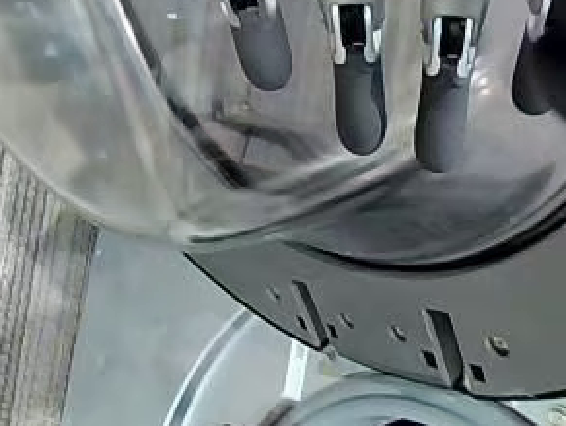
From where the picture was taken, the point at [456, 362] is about 26.1 cm away.
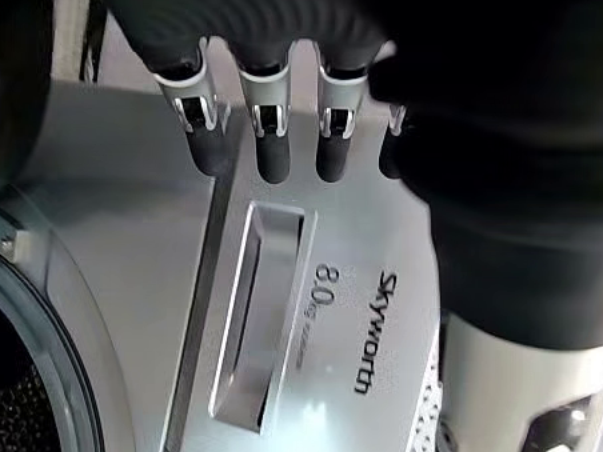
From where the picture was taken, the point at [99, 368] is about 29.4 cm away.
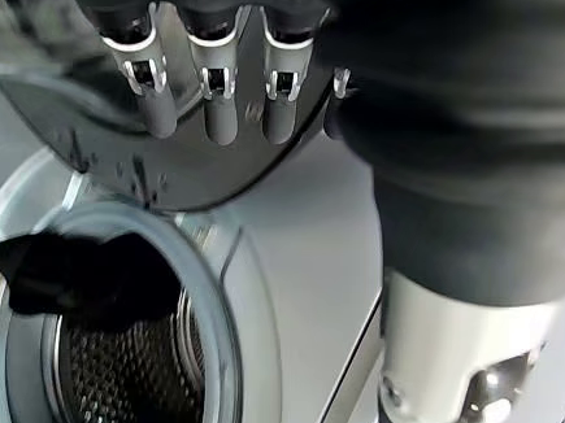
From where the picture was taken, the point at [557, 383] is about 23.0 cm away.
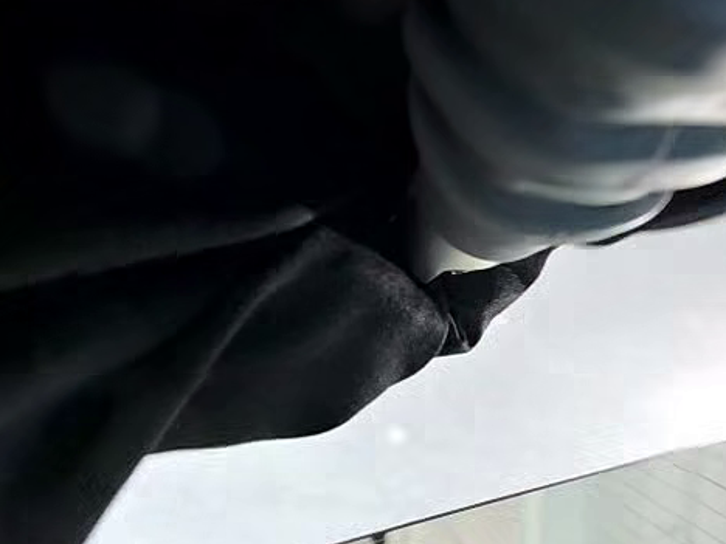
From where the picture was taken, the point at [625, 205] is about 7.7 cm away.
